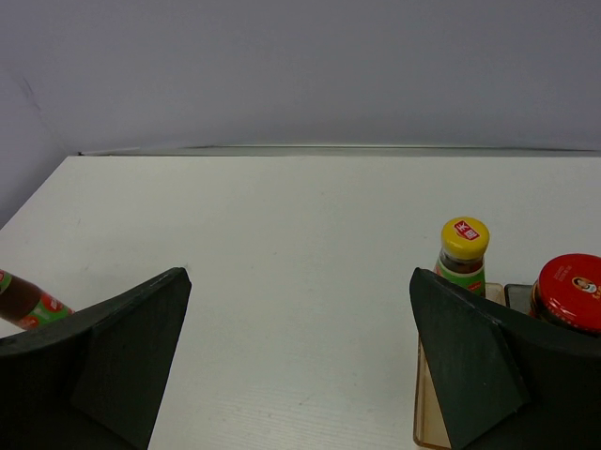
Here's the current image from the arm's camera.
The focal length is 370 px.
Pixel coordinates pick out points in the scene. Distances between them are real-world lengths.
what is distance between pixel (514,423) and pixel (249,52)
Roughly 60.9 cm.
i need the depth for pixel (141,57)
Estimated at 65.1 cm.
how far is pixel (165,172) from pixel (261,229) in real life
The distance is about 28.6 cm.
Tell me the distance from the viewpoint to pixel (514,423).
Looks like 7.6 cm.
